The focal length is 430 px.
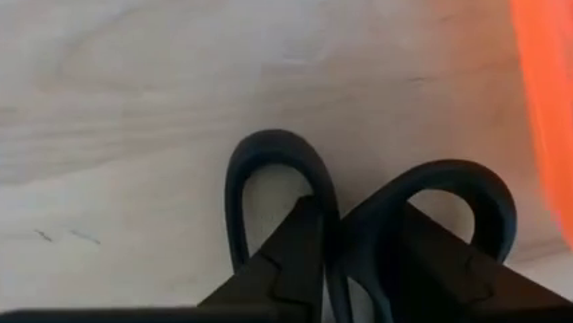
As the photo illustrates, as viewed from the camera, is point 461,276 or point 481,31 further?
point 481,31

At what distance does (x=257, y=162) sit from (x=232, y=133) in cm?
1.1

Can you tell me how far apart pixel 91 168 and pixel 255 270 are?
0.067 meters

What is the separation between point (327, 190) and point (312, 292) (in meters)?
0.037

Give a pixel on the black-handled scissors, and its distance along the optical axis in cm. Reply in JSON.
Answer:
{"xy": [265, 146], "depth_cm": 10.2}

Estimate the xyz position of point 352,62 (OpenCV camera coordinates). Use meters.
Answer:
(0.016, -0.023, 0.101)

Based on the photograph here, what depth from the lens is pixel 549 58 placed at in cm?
9.0

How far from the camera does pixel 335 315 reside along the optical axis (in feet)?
0.346

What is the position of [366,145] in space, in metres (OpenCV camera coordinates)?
(0.019, -0.004, 0.104)

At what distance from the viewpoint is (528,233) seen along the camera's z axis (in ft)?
0.328

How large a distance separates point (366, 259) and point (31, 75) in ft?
0.313

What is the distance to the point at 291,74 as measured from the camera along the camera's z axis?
0.104 meters

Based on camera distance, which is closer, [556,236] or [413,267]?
[413,267]

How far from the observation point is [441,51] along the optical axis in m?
0.096

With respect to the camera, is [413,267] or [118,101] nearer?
[413,267]

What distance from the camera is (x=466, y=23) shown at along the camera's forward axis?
0.093m

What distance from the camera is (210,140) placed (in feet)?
0.360

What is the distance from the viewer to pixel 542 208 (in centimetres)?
9.8
